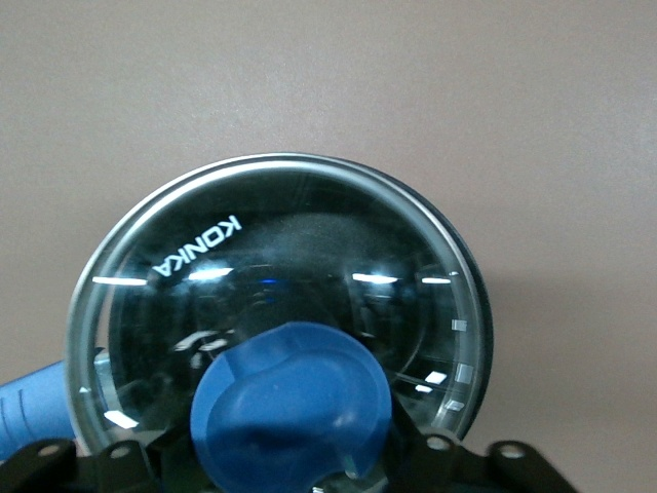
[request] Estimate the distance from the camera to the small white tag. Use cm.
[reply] I don't see a small white tag.
[request] How distant is the spot at pixel (40, 332) from the spot at pixel (491, 179) in cm?
[reply] Approximately 30.9 centimetres.
[request] Distance of the spot at pixel (186, 395) relative to the blue knob seen at (293, 407) in cm?
[reply] Estimated: 6.7 centimetres.
